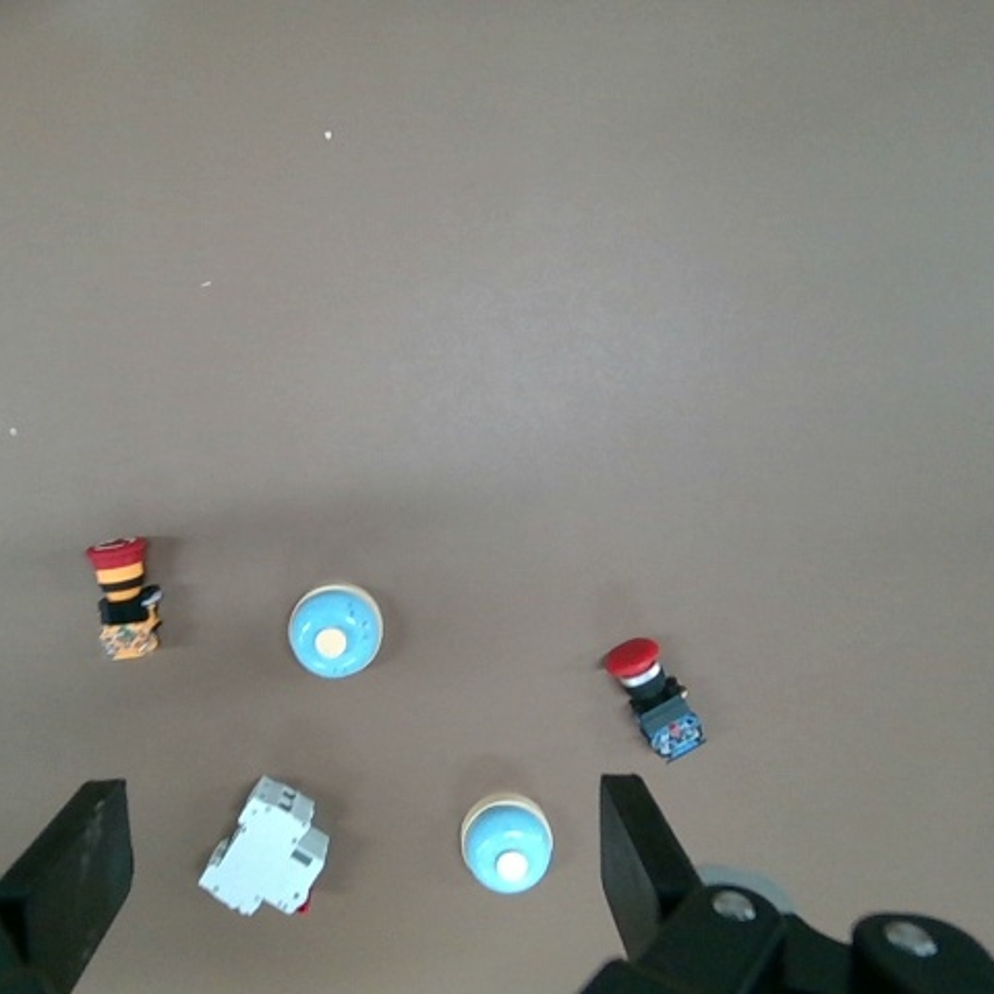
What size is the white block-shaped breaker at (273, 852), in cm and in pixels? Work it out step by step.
Physical span ≈ 8.7 cm
Endpoints: (239, 911), (308, 796)
Span in the image = √((308 − 239)² + (911 − 796)²) = 134 px
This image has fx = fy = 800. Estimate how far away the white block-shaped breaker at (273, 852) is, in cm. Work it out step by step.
Depth = focal length × physical span ÷ span in the image = 800 × 8.7 ÷ 134 = 51.9 cm
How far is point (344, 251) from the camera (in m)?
0.538
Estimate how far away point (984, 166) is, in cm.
53.3
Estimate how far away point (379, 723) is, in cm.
56.8
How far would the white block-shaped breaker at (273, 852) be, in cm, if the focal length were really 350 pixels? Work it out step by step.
Depth = focal length × physical span ÷ span in the image = 350 × 8.7 ÷ 134 = 22.7 cm
